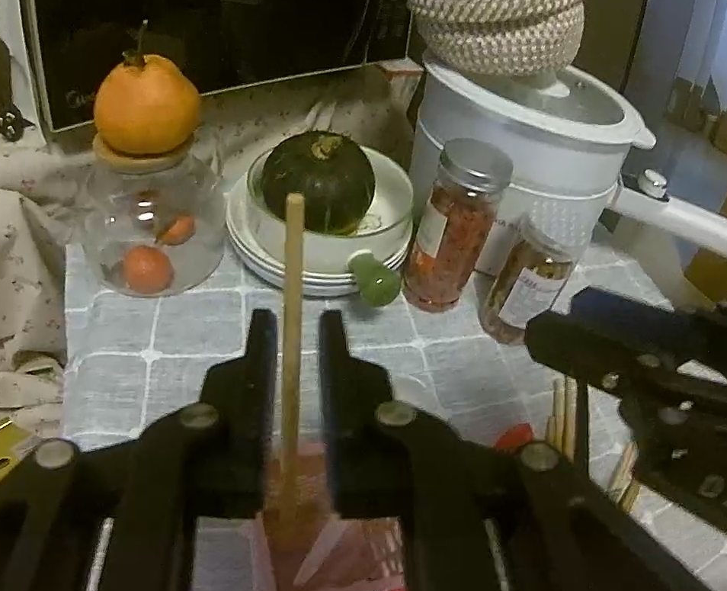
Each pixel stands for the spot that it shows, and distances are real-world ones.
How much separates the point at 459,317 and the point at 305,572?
0.282 meters

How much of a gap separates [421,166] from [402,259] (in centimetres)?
9.3

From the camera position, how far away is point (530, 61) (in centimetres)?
33.1

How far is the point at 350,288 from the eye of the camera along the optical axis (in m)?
0.389

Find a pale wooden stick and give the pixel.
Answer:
[293, 309]

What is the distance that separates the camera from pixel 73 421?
0.278 metres

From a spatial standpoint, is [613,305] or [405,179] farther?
[405,179]

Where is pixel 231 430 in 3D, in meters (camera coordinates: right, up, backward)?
(-0.023, -0.025, -0.079)

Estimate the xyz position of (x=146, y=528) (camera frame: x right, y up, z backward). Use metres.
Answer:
(-0.029, -0.035, -0.056)

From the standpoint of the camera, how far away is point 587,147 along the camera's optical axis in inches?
13.10

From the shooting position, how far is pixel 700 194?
1.499 meters

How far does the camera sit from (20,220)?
0.336 metres

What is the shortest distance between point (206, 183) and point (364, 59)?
0.253 meters

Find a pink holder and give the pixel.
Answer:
(319,559)

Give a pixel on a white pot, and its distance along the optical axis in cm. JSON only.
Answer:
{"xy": [539, 156], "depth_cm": 34.4}

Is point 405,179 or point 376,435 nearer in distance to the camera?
point 376,435

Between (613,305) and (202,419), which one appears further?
(613,305)

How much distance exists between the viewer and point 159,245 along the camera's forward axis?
0.369 m

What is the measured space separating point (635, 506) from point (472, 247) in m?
0.257

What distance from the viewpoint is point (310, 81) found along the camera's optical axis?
52.2 centimetres
